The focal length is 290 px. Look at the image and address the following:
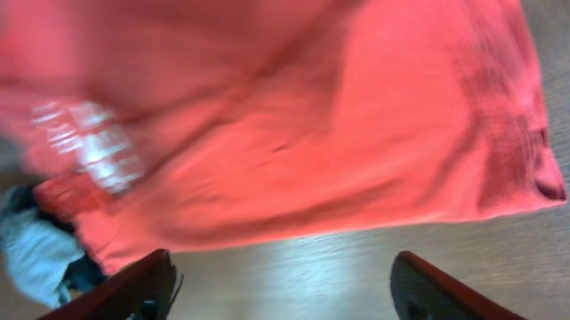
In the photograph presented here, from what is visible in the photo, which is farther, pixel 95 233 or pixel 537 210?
pixel 95 233

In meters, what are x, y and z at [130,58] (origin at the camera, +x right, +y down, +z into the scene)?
(-0.142, -0.094, 0.269)

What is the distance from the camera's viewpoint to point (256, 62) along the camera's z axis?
0.664 feet

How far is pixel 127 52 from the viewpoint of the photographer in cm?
26.7

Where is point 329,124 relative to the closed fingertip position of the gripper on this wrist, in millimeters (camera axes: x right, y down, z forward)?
(32, -58, 98)

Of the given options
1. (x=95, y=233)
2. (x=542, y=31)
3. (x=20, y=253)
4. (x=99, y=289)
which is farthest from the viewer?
(x=20, y=253)

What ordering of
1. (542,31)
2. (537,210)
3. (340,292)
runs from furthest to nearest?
(340,292) → (537,210) → (542,31)

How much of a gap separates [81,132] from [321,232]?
35.1cm

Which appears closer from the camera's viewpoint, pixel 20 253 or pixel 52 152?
pixel 52 152

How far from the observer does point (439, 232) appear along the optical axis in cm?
19.0

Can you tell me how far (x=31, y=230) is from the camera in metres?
0.55

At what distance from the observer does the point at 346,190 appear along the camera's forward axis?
207 millimetres

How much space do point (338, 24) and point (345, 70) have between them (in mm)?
26

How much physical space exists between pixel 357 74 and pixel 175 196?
0.25 metres

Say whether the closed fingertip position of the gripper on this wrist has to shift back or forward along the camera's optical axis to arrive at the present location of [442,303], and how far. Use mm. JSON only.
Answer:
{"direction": "back", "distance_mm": 28}

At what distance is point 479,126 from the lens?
0.484ft

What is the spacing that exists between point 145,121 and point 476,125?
0.29m

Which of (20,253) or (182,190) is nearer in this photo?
(182,190)

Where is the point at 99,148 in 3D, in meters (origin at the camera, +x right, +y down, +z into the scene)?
(-0.243, -0.013, 0.381)

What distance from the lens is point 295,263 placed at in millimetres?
283

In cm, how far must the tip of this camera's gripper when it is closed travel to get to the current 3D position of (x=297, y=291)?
23.2

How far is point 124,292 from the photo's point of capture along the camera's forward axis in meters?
0.07

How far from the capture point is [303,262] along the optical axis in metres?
0.28

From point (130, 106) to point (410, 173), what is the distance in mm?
276

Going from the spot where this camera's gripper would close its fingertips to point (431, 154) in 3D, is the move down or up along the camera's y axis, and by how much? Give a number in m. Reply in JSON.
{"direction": "up", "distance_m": 0.037}

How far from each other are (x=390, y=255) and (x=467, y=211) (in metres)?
0.07

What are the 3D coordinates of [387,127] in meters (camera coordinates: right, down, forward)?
(0.063, -0.019, 0.173)
